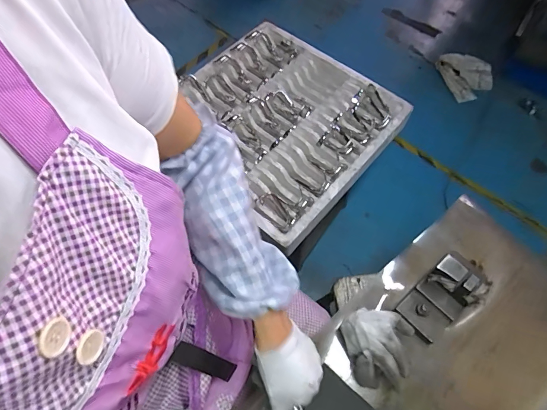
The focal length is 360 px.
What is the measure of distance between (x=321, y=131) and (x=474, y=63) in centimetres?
148.9

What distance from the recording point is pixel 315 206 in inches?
33.41

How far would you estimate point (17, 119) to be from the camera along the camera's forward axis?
0.609 ft

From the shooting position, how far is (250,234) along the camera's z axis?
40.2 cm

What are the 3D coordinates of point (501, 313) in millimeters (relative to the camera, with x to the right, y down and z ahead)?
(332, 159, 519)

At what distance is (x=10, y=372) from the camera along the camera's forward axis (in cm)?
16.8

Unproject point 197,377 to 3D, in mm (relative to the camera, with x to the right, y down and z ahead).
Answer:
(-92, 209, 431)

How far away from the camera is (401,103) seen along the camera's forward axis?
1001 millimetres

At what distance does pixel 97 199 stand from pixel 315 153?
76.8cm

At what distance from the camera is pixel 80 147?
21.2 cm

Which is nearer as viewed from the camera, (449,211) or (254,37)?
(449,211)

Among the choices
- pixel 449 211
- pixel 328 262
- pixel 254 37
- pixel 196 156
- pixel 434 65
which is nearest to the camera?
pixel 196 156

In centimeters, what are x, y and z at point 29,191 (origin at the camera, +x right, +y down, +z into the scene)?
(-13.2, -0.7, 19.3)

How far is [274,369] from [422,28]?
7.601 feet

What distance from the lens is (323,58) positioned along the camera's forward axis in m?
1.103

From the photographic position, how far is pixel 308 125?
0.965 meters

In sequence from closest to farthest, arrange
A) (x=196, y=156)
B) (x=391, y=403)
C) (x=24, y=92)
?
(x=24, y=92)
(x=196, y=156)
(x=391, y=403)

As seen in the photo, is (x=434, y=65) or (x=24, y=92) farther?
(x=434, y=65)

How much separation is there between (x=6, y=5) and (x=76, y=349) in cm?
18.3

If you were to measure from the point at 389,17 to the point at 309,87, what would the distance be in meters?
1.434

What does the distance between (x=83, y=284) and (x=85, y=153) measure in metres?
0.079

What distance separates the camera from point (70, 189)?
0.207 metres

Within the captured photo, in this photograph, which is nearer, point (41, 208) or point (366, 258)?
point (41, 208)
